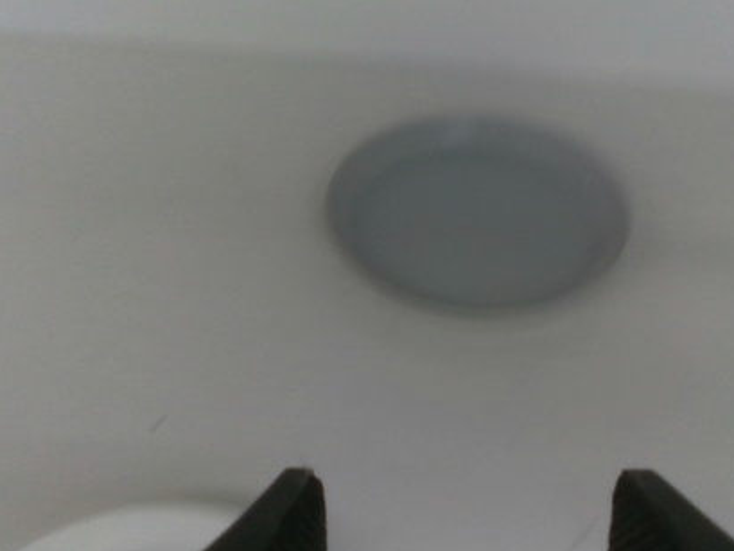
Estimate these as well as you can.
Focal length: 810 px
* **gripper advance to level with the grey bowl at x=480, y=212:** 15 inches
* **left or right from the fingertips to the grey bowl:** right
